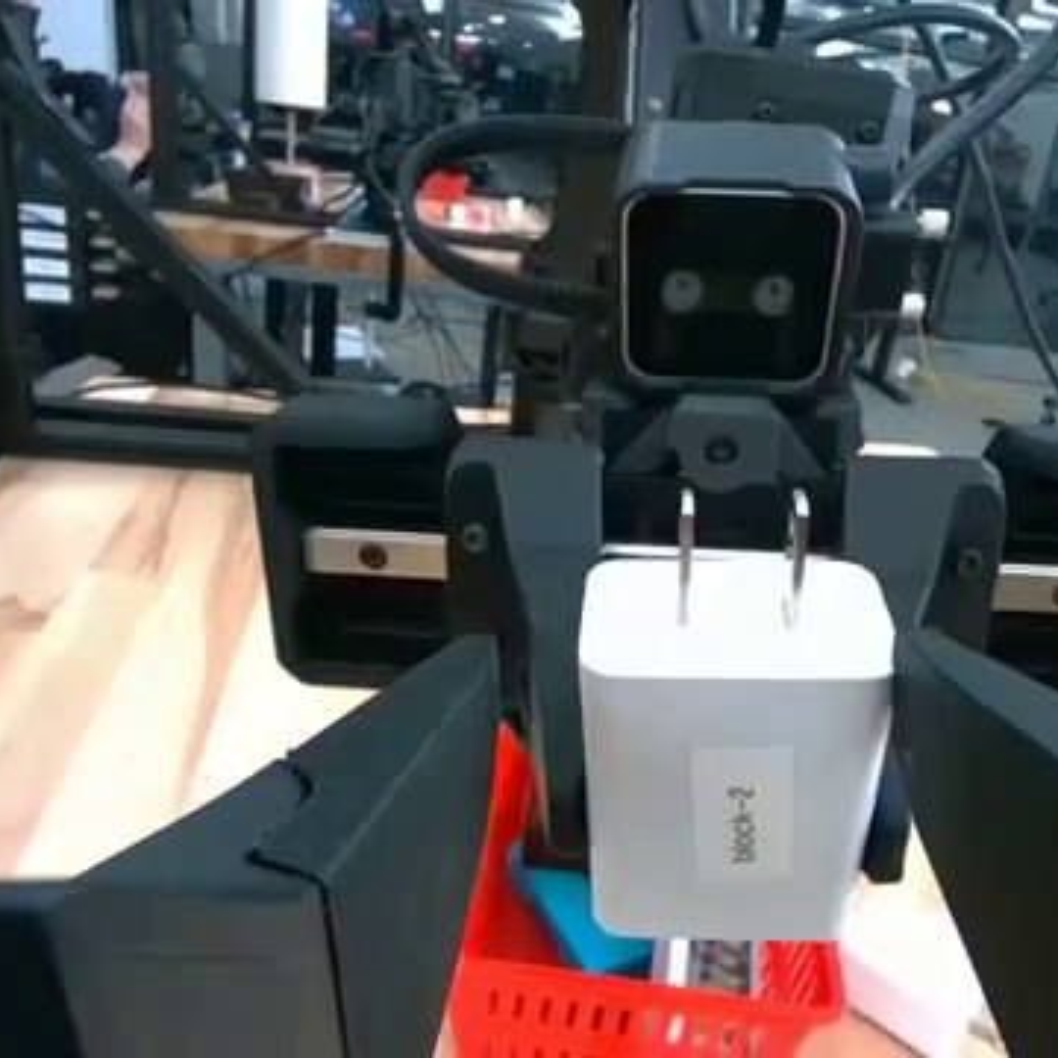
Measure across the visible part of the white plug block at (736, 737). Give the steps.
Physical span ≈ 5.0 cm
Edges: (736, 556), (736, 938)
Span in the image = 938 − 556 = 382 px
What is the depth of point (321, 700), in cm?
42.6
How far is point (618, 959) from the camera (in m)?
0.30
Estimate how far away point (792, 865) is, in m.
0.12
